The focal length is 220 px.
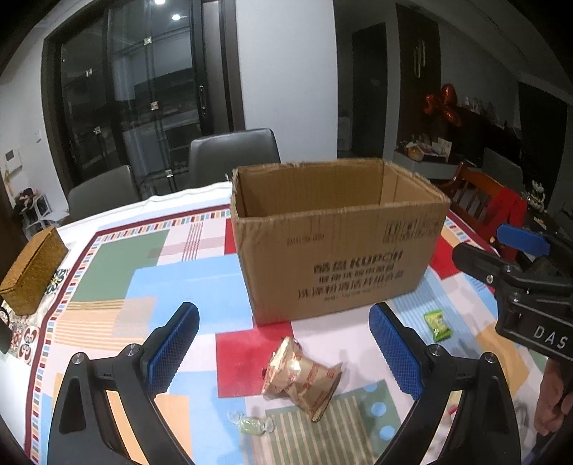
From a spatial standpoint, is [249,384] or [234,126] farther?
[234,126]

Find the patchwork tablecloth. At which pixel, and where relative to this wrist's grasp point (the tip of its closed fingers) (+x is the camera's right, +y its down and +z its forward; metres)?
[118,272], offset (-0.330, 0.023, 0.217)

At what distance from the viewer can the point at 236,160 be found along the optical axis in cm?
84.2

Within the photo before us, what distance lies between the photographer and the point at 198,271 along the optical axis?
344mm

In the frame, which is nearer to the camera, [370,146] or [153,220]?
[153,220]

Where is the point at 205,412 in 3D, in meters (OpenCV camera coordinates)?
(-0.084, 0.181, 0.172)

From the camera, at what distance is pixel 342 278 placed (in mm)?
224

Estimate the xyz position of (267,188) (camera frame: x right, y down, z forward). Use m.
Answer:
(-0.023, -0.077, 0.303)

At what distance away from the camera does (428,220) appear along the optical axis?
195 millimetres

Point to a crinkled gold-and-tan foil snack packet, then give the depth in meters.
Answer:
(303, 379), 0.172 meters

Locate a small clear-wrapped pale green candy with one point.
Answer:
(253, 426)

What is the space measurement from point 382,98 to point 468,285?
285.1 cm

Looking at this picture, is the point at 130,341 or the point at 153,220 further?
the point at 153,220

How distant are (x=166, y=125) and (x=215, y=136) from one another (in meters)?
0.680

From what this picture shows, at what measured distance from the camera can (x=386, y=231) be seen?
7.65 inches

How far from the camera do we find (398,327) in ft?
0.276

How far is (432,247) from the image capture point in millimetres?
224

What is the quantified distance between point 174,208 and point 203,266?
0.279 meters

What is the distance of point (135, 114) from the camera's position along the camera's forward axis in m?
1.040

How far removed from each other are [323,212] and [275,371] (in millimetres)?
155

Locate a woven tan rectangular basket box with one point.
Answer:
(34, 272)
